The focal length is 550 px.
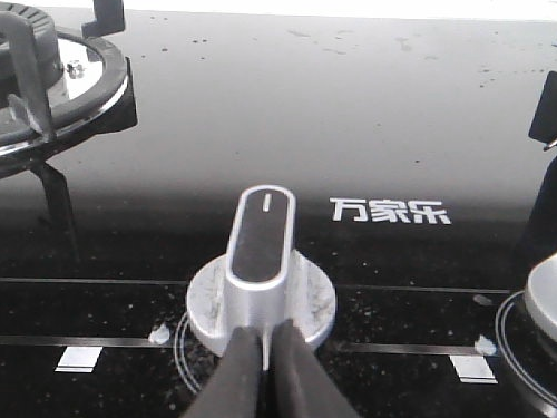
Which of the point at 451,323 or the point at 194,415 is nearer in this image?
the point at 194,415

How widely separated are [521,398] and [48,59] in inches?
11.05

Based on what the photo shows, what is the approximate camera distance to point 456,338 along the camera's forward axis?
176 millimetres

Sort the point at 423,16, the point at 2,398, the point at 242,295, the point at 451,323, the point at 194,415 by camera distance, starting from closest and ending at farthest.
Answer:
the point at 194,415
the point at 242,295
the point at 2,398
the point at 451,323
the point at 423,16

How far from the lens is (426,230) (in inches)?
8.85

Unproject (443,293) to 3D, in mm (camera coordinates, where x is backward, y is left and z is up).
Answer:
(-193, -57, -29)

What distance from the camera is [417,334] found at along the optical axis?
176mm

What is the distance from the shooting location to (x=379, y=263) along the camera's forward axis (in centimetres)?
20.6

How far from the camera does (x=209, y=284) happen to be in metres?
0.16

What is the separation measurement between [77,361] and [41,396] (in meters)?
0.01

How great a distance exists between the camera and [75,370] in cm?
16.0

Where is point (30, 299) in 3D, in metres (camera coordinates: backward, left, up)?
(-0.184, 0.083, -0.030)

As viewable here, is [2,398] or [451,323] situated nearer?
[2,398]

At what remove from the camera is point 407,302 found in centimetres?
18.8

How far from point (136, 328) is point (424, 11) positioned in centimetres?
48.3

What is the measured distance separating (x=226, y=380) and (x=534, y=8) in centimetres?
54.5

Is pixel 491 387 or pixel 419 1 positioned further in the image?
pixel 419 1

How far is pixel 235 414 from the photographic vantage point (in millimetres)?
79

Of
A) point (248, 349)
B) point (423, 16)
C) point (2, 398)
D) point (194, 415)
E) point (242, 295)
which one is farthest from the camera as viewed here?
point (423, 16)

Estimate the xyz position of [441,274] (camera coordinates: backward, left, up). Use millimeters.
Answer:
(-201, -59, -24)

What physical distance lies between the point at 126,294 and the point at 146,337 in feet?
0.07

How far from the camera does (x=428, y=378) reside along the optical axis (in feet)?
0.53

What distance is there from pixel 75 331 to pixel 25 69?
0.12 metres
